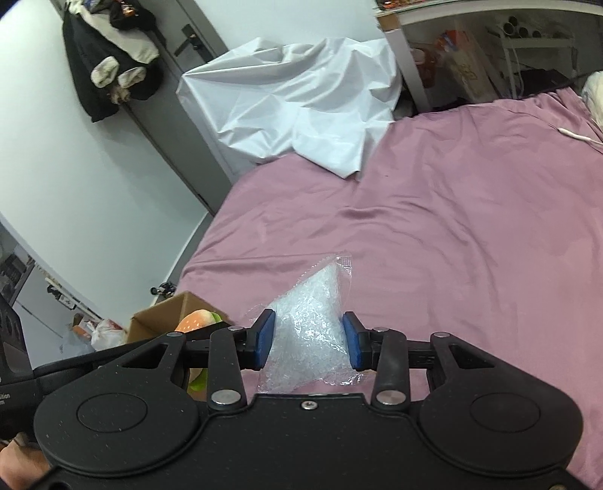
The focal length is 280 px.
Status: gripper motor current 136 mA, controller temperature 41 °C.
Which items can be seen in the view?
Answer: The view includes a black gripper, a clear plastic packet, a cardboard box, an object resembling a burger, a large cloth, a crumpled white sheet and some hanging garments.
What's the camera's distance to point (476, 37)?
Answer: 525 mm
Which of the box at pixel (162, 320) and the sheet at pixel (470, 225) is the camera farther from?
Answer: the box
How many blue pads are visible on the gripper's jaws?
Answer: There are two blue pads visible on the gripper's jaws.
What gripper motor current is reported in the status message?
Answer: 136 mA
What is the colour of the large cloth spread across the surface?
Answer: The large cloth is a dusty pink or mauve colour.
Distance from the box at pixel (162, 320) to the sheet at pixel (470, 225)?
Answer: 422 mm
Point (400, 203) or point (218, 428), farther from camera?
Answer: point (400, 203)
